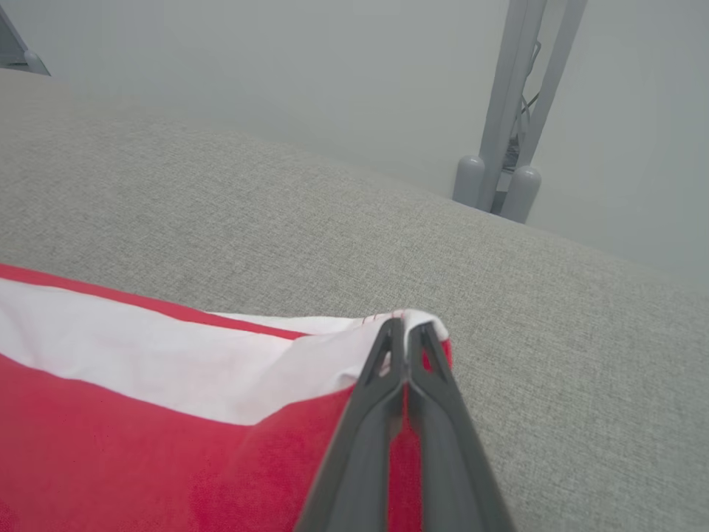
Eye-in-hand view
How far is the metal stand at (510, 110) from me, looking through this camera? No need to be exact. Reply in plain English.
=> 0.42 m from the camera.
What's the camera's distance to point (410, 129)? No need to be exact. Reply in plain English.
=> About 0.50 m.
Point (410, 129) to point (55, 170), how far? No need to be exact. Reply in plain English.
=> The distance is about 0.37 m.
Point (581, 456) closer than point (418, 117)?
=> yes
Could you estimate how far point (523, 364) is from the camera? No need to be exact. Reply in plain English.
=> Point (523, 364) sits about 0.15 m away.
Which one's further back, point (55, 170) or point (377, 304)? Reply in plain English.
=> I'd go with point (55, 170).
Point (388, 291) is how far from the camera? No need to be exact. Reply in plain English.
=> Roughly 0.19 m.
